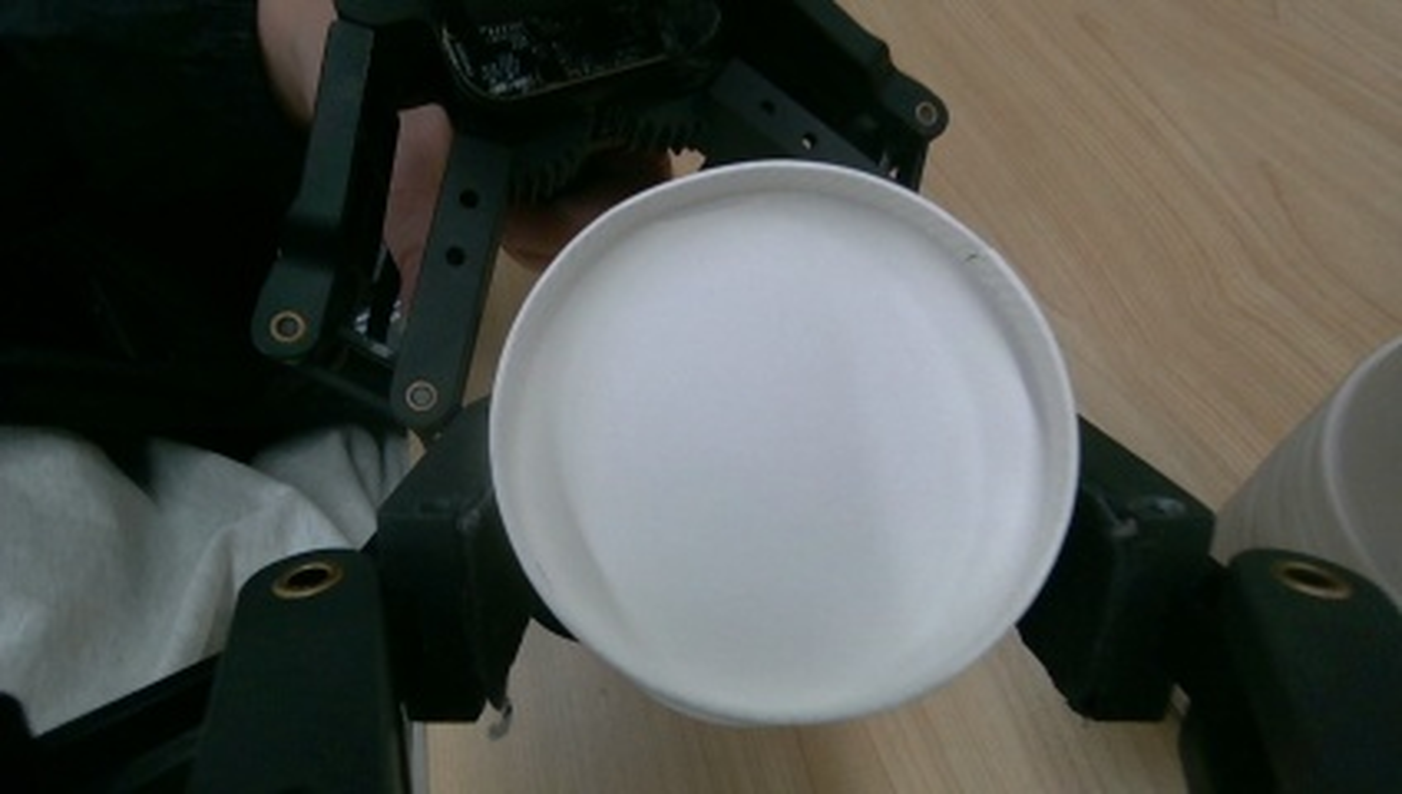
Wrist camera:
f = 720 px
I'm curious how wide the white paper cup near (785, 411) is. In meters, please.
Around 0.059 m, I'd say.
Could you estimate how far the white paper cup near (785, 411) is from the camera (meters)?
Roughly 0.076 m from the viewpoint.
